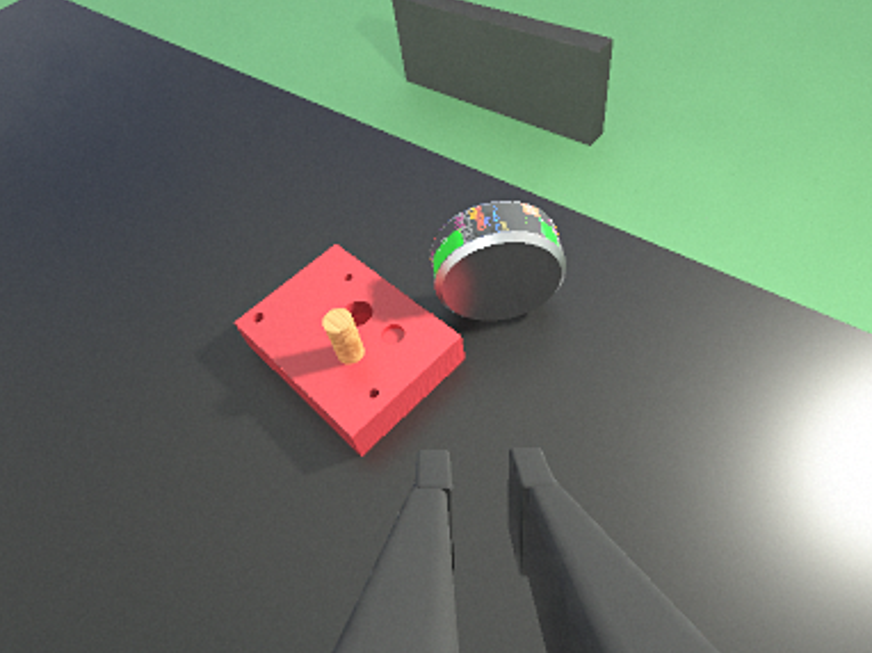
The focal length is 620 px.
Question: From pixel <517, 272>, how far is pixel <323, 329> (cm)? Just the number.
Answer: 13.3

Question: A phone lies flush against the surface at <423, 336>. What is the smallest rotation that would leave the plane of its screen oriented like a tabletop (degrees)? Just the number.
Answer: 0

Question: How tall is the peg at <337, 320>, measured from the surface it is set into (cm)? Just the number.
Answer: 3.5

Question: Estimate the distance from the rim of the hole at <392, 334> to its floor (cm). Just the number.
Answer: 0.5

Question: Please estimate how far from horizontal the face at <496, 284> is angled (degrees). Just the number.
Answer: 90

